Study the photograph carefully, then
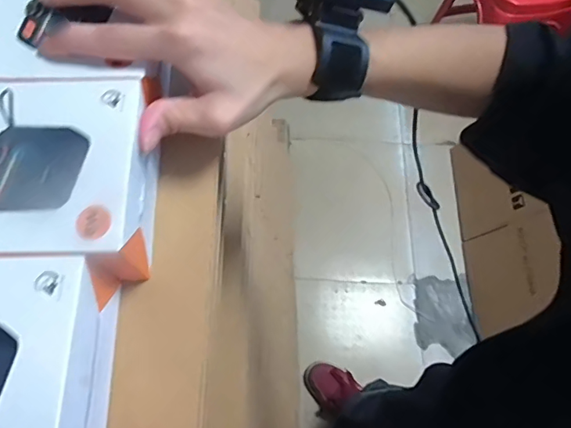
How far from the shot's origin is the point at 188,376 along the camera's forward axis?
0.892ft

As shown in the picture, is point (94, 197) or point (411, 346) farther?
point (411, 346)

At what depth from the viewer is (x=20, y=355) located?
0.20 meters

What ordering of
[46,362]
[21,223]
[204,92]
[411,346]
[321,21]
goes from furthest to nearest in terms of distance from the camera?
1. [411,346]
2. [321,21]
3. [204,92]
4. [21,223]
5. [46,362]

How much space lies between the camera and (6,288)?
0.21 meters

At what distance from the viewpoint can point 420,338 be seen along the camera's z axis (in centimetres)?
136.6

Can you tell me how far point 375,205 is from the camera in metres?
1.48

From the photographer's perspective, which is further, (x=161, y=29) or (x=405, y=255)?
(x=405, y=255)

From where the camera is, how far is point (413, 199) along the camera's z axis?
142.1 cm

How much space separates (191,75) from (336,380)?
3.778 feet

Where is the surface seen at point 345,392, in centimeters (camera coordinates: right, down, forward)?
(15.0, 45.3, 125.9)

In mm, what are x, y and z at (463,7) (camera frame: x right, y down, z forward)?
(619, -727, 1598)

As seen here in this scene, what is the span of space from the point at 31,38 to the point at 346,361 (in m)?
1.23

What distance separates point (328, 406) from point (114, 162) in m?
1.19

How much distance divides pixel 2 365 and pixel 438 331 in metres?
1.32

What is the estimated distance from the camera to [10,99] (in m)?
0.24

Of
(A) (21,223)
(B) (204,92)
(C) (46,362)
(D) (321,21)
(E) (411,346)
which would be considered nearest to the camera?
(C) (46,362)

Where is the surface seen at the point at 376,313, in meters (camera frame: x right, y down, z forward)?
(0.256, 0.278, 1.385)

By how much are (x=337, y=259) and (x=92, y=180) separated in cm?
121.0

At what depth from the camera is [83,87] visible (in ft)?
0.79

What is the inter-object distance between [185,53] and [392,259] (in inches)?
50.35

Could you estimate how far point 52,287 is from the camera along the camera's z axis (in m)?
0.21

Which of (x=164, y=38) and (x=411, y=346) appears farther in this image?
(x=411, y=346)
